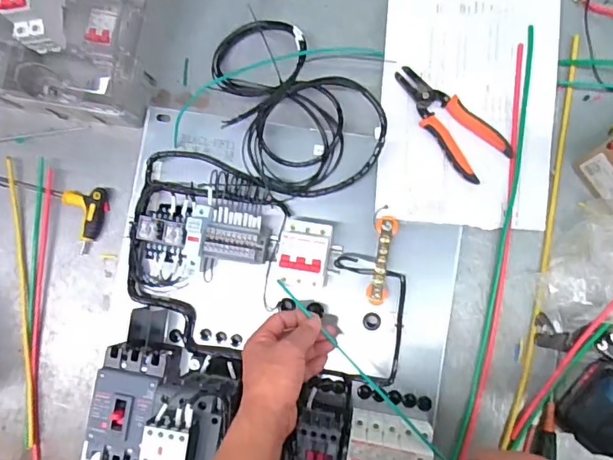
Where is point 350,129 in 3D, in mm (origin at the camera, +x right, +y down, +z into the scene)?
(56, -127, 639)

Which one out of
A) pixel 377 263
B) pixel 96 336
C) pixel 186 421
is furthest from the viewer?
pixel 96 336

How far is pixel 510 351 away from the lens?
605 mm

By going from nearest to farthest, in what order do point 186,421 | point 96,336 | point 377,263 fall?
point 186,421 → point 377,263 → point 96,336

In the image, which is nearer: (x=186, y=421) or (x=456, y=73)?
(x=186, y=421)

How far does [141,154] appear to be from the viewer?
0.67 metres

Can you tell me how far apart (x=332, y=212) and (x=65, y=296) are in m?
0.37

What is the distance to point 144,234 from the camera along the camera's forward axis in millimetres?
587

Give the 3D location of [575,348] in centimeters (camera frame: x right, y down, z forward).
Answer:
(30.8, 13.6, 57.9)

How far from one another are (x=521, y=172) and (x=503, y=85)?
0.363ft

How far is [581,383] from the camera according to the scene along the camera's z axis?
581mm

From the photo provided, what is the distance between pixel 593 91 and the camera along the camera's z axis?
62.0cm

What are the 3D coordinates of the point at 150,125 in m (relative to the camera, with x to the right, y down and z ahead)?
(-0.206, -0.138, 0.669)

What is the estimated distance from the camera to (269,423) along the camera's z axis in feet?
1.47

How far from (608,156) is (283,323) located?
39.4cm

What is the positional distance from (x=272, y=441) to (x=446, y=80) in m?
0.47

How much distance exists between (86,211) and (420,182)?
17.00 inches

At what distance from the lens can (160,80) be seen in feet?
2.22

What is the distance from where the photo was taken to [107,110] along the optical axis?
0.63 metres

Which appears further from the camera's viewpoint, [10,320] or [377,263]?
[10,320]

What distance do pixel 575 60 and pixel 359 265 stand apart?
0.37m

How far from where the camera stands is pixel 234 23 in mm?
691

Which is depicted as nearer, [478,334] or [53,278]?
[478,334]
